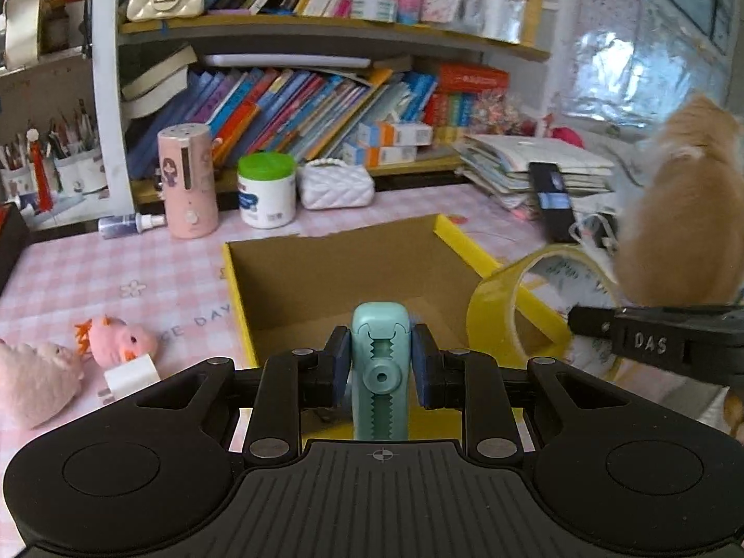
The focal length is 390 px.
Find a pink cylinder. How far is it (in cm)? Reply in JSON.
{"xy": [185, 180], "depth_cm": 49.2}
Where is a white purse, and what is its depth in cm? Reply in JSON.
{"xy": [336, 189], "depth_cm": 64.2}
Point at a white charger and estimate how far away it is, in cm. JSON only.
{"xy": [128, 376], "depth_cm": 27.4}
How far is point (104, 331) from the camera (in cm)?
30.1
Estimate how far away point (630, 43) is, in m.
1.339
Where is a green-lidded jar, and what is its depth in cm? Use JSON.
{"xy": [268, 189], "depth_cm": 55.6}
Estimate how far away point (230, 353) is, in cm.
36.9
